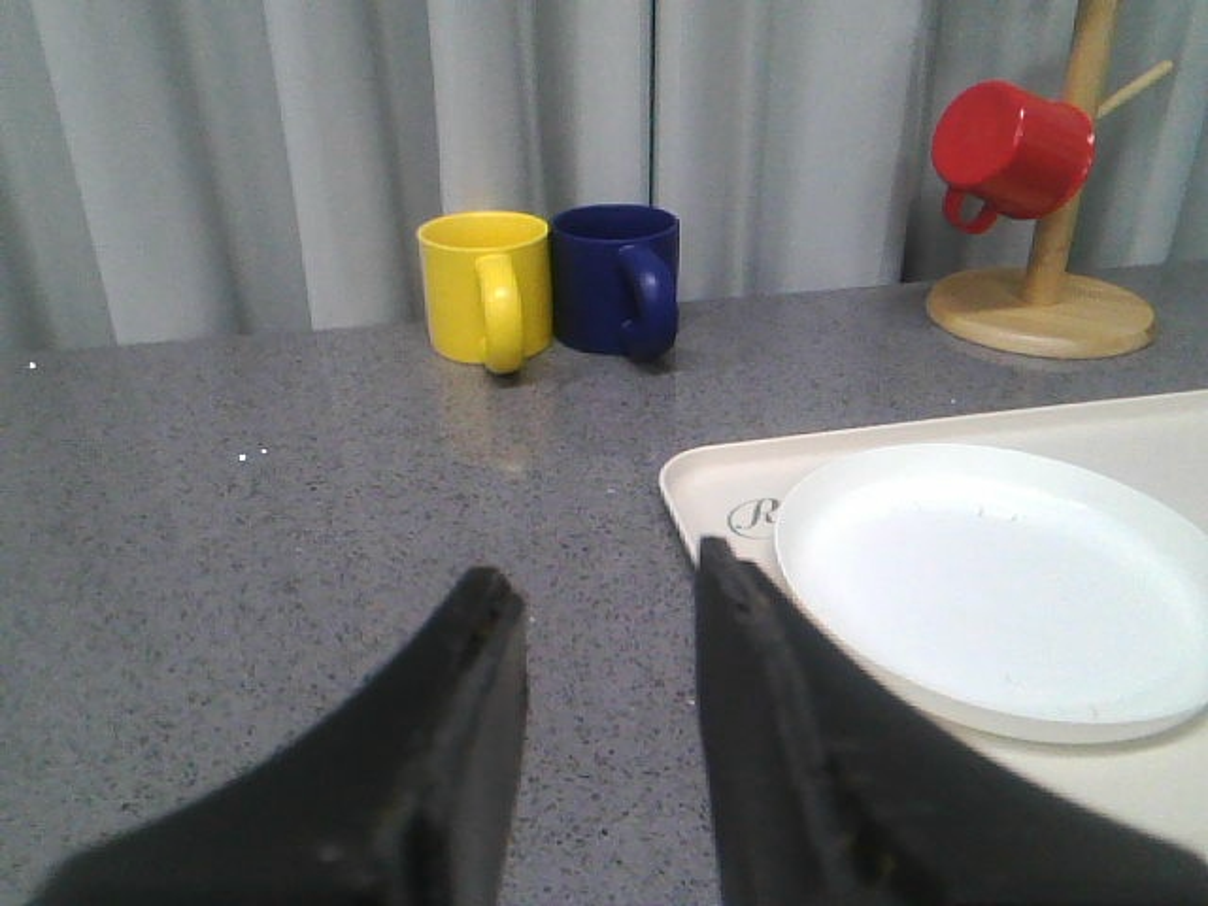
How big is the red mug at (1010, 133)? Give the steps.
Actual span ≈ 8.7 cm
Edges: (999, 81), (1029, 217)
Span in pixels = √((1029 - 999)² + (217 - 81)²) = 139 px
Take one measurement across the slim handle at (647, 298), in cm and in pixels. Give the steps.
Actual span ≈ 7.3 cm
Edges: (646, 247), (650, 360)
Span in pixels = √((650 - 646)² + (360 - 247)²) = 113 px
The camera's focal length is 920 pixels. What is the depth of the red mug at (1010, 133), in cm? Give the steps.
Distance from the camera = focal length · actual span / span in pixels = 920 · 8.7 / 139 = 57.6 cm
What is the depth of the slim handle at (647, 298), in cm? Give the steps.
Distance from the camera = focal length · actual span / span in pixels = 920 · 7.3 / 113 = 59.4 cm
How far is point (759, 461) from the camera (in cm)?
49.7
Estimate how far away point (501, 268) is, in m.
0.58
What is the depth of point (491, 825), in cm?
8.8
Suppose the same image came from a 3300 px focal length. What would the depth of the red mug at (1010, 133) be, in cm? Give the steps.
Distance from the camera = focal length · actual span / span in pixels = 3300 · 8.7 / 139 = 206.5 cm
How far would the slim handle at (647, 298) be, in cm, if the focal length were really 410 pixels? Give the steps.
Distance from the camera = focal length · actual span / span in pixels = 410 · 7.3 / 113 = 26.5 cm
